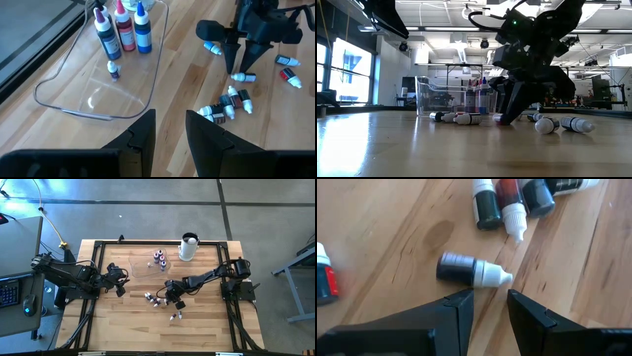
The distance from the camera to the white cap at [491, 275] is 10.0 centimetres.
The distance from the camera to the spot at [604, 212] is 13.3 centimetres.
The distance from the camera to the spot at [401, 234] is 11.8 centimetres.
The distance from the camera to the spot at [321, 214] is 11.8 centimetres.
